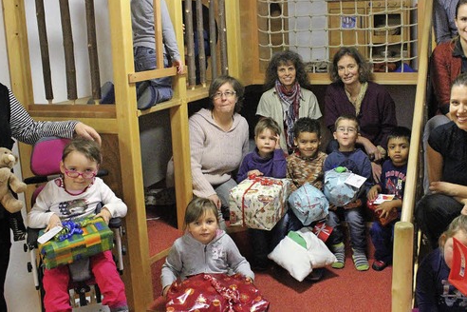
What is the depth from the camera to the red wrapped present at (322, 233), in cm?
345.3
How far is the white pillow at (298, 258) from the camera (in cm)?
325.2
